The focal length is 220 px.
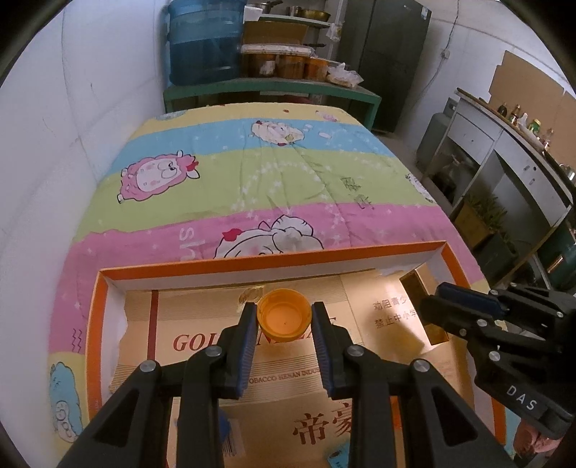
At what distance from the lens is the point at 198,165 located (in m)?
0.251

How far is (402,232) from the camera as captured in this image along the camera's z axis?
0.725ft

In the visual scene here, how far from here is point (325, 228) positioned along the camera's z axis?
0.673 ft

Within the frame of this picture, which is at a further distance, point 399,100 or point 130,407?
point 399,100

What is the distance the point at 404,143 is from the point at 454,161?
0.902 metres

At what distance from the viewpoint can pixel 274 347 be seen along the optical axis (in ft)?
0.447

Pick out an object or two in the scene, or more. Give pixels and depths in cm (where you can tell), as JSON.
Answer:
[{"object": "orange-edged tray", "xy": [274, 260], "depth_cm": 14.6}, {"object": "striped cartoon blanket", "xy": [274, 173], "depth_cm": 25.2}, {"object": "green shelf", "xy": [274, 88], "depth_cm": 59.9}, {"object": "blue water jug", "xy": [205, 40]}, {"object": "orange bottle cap", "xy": [284, 315], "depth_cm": 12.2}, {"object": "gold cardboard", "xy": [202, 324], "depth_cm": 13.9}]

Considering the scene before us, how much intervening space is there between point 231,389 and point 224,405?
0.064 m

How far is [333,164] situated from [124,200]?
275 millimetres

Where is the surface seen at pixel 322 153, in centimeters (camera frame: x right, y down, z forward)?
(5.4, -14.3, 29.7)

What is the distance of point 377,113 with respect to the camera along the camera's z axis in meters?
1.569

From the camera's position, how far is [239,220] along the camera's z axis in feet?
0.660

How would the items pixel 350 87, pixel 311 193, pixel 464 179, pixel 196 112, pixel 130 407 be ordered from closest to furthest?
pixel 130 407 → pixel 311 193 → pixel 196 112 → pixel 350 87 → pixel 464 179

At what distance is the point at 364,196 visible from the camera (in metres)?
0.248

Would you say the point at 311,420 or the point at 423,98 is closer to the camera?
the point at 311,420

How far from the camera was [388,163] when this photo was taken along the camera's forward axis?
0.316 metres

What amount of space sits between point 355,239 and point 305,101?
133.5 cm

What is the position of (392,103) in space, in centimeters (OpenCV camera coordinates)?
(97.4, -133.5, 148.7)
